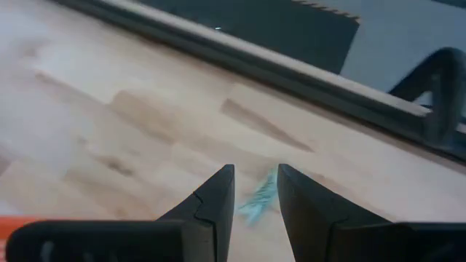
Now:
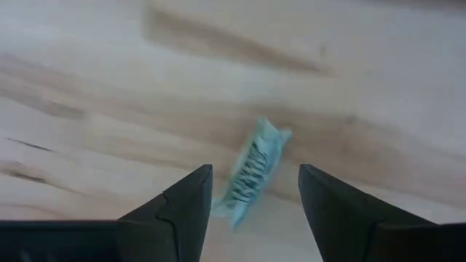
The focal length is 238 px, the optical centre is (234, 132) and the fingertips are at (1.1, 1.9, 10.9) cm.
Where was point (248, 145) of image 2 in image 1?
[265, 179]
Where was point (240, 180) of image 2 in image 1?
[258, 195]
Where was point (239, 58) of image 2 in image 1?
[269, 134]
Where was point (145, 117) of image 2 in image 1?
[208, 151]
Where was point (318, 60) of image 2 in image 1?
[310, 145]
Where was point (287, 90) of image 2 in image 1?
[292, 155]
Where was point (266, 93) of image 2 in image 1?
[281, 154]
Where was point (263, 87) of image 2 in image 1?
[279, 151]
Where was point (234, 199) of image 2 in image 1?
[255, 203]
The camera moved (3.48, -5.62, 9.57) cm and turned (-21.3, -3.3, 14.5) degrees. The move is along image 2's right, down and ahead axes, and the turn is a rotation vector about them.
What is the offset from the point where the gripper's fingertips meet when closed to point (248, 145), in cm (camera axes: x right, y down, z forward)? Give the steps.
Same point in image 1: (265, 179)
Lens distortion: small
Corrected for the turn = (265, 179) rotated by (21.3, 3.3, -14.5) degrees = (279, 79)
Shift in y = 79 - 145 = -66 px
Pixels from centre = 79 - 132 = -53 px
Depth = (focal length * move down - pixels from centre * move ahead) / shift = (238 * (-5.62) - (-53) * 9.57) / (-66) = (-1337.56 - (-507.21)) / (-66) = -830.35 / (-66) = 12.6 cm
Right of the camera = (x - centre x) * depth / focal length = (248 - 234) * 12.6 / 238 = 0.7 cm
Down from the camera = (y - centre y) * depth / focal length = (145 - 132) * 12.6 / 238 = 0.7 cm
From the fingertips = (right, down, depth) - fingertips = (0.7, 0.7, 12.6) - (1.1, 1.9, 10.9) = (-0.4, -1.2, 1.7) cm
Between the fingers? no
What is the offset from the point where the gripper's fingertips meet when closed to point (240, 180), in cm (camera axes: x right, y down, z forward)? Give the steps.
Same point in image 1: (258, 195)
Lens distortion: small
Corrected for the turn = (258, 195) rotated by (21.3, 3.3, -14.5) degrees = (275, 96)
Shift in y = 96 - 180 = -84 px
Pixels from centre = 96 - 132 = -36 px
Depth = (focal length * move down - pixels from centre * move ahead) / shift = (238 * (-5.62) - (-36) * 9.57) / (-84) = (-1337.56 - (-344.52)) / (-84) = -993.04 / (-84) = 11.8 cm
Right of the camera = (x - centre x) * depth / focal length = (240 - 234) * 11.8 / 238 = 0.3 cm
Down from the camera = (y - centre y) * depth / focal length = (180 - 132) * 11.8 / 238 = 2.4 cm
From the fingertips = (right, down, depth) - fingertips = (0.3, 2.4, 11.8) - (1.1, 1.9, 10.9) = (-0.8, 0.5, 0.9) cm
Between the fingers? maybe
